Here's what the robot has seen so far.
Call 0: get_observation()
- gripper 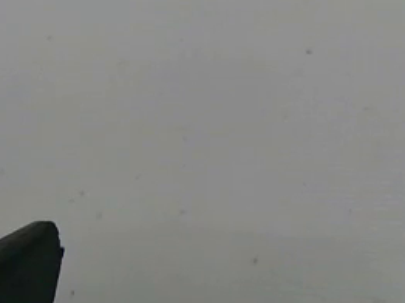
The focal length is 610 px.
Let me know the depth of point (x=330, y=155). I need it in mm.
325 millimeters
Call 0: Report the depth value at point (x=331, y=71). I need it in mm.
368 millimeters
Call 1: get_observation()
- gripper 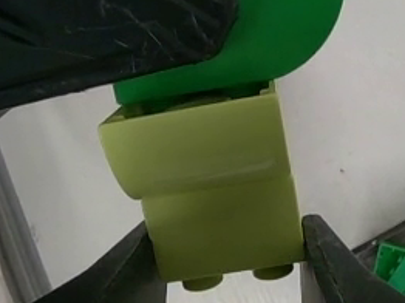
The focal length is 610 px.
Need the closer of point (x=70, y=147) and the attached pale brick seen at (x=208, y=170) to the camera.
the attached pale brick seen at (x=208, y=170)
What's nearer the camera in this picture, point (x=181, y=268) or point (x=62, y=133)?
point (x=181, y=268)
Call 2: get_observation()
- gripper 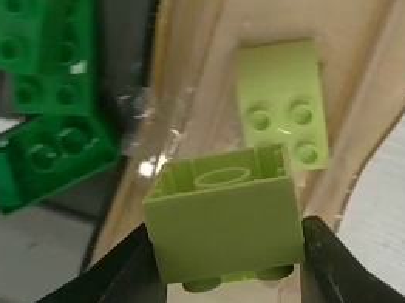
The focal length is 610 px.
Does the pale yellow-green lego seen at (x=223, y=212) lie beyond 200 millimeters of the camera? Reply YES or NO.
NO
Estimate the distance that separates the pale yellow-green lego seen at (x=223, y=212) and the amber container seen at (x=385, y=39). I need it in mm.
136 millimeters
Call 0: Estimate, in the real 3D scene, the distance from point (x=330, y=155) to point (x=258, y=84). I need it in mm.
70 millimeters
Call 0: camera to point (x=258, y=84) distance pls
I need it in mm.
368 millimeters
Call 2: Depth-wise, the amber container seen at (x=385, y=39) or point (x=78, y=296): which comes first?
point (x=78, y=296)
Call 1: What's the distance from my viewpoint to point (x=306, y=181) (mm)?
358 millimeters
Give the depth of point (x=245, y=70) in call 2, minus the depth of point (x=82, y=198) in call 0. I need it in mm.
-95 millimeters
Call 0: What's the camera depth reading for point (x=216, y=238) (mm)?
299 millimeters
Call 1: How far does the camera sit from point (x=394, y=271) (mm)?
315 millimeters
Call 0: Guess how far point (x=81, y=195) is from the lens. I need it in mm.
327 millimeters
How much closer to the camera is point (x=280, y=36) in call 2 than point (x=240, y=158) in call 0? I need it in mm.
91 millimeters
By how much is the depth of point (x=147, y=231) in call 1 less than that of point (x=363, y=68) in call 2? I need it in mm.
107 millimeters
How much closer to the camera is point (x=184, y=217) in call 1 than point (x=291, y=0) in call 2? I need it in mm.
107 millimeters
